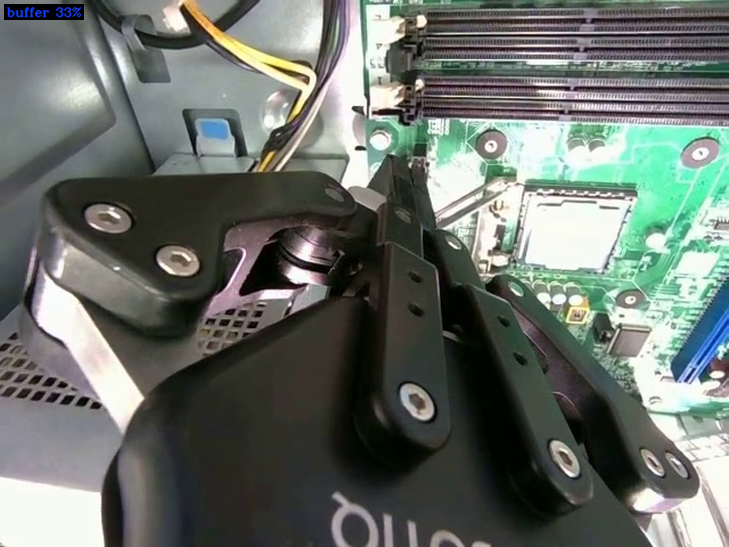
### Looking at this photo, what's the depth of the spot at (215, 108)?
196 mm

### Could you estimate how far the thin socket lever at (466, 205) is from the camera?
195 mm

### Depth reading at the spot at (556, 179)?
182 mm

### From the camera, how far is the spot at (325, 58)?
156 mm

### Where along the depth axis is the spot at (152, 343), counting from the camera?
73 mm

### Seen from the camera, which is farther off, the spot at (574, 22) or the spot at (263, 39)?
The spot at (263, 39)

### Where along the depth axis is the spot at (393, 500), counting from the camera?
61 mm

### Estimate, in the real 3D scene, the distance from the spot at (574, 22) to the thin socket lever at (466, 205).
78 mm

